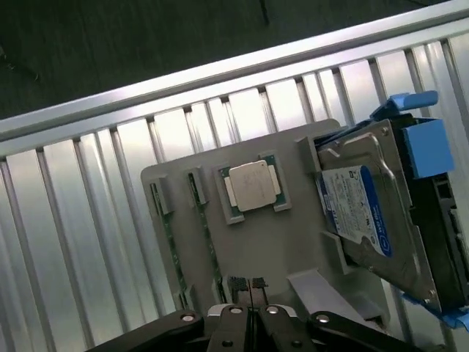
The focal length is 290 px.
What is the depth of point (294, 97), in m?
0.30
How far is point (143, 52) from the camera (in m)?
1.14
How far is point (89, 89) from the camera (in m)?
1.13
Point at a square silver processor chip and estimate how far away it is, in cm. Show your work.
Location: (253, 187)
Opposite edges: (246, 164), (258, 206)
Size in pixels = sqrt((258 - 246)**2 + (206 - 164)**2) = 44 px
Actual size ~ 4.2 cm
Depth = focal length * actual size / size in pixels = 290 * 4.2 / 44 = 27.7 cm
